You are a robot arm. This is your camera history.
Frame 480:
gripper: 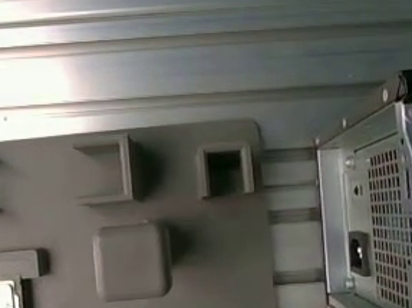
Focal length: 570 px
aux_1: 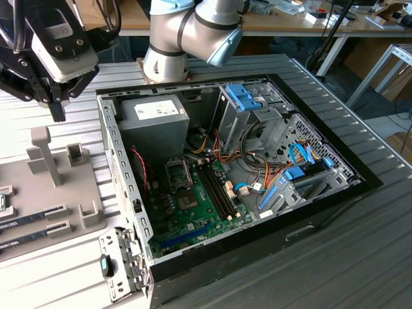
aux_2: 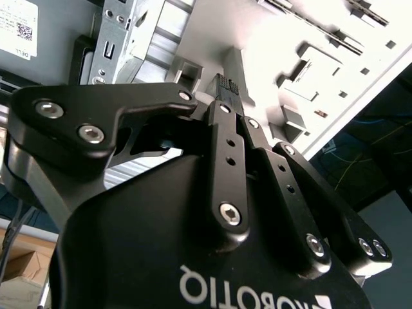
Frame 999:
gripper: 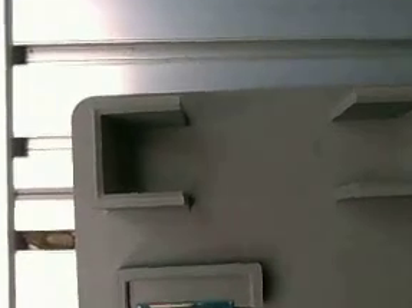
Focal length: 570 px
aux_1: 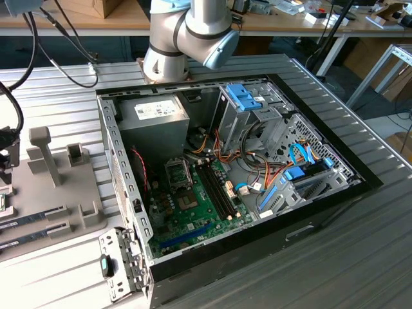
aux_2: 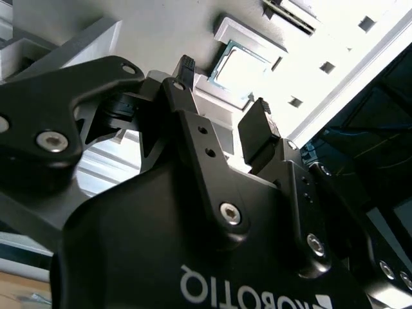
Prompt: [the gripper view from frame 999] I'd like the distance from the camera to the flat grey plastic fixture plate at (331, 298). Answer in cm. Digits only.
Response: 23.0

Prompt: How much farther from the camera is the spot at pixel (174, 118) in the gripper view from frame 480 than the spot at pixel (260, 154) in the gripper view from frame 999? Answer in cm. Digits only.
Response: 13.9

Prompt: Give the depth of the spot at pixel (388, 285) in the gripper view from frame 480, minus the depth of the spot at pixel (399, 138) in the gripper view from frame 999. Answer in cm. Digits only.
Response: 4.6

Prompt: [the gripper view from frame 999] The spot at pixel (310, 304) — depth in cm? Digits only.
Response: 23.0

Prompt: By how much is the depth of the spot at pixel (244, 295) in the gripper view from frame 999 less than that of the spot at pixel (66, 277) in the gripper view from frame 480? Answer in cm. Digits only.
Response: 13.6

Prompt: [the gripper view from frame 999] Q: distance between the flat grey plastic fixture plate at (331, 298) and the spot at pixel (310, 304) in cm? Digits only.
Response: 0.9

